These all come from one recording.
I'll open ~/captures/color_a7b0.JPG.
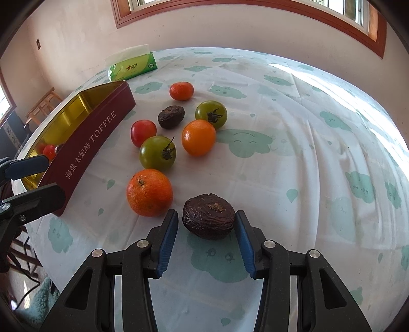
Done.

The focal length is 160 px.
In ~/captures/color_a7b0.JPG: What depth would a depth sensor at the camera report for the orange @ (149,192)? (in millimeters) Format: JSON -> {"result_mm": 113}
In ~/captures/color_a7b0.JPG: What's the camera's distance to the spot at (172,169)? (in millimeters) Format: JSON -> {"result_mm": 160}
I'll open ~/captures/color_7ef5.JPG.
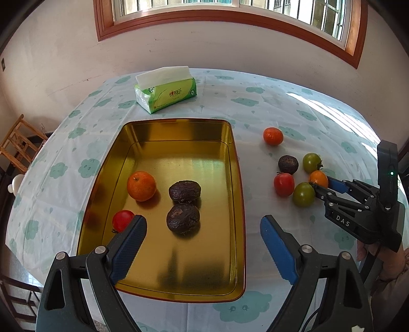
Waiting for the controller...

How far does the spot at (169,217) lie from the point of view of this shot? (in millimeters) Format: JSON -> {"result_mm": 174}
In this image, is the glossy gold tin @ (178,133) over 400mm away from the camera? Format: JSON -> {"result": false}
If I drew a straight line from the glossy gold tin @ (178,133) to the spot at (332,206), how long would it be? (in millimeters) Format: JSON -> {"result_mm": 252}
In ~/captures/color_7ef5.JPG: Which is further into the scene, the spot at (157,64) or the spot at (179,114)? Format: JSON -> {"result": "spot at (157,64)"}
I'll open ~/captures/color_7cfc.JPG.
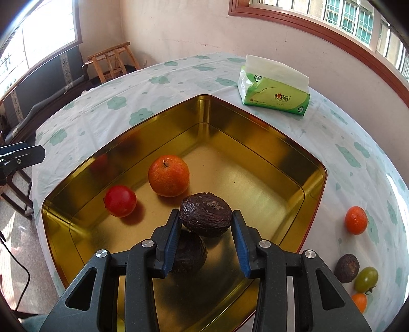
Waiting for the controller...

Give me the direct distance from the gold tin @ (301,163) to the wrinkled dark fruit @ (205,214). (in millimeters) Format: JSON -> {"result_mm": 119}
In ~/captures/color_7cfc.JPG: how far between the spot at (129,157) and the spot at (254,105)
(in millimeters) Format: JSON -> {"result_mm": 229}
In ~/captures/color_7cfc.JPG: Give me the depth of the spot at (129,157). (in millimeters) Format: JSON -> {"result_mm": 162}
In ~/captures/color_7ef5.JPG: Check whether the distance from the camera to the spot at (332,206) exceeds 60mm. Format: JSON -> {"result": true}
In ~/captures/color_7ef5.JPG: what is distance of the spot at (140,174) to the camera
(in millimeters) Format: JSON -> {"result_mm": 193}
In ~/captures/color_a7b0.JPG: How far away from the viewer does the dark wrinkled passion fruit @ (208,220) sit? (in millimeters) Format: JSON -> {"result_mm": 102}
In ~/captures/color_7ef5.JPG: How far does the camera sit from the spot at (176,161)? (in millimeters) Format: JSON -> {"result_mm": 248}
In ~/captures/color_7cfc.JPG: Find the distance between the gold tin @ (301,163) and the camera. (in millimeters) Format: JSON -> {"result_mm": 147}
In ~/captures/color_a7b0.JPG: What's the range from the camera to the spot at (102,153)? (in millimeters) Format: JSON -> {"result_mm": 185}
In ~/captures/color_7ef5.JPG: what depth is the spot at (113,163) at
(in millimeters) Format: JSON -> {"result_mm": 209}
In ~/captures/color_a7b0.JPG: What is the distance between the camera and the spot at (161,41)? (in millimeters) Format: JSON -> {"result_mm": 643}
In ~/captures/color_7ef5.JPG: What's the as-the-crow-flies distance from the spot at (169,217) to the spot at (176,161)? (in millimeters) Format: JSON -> {"result_mm": 102}
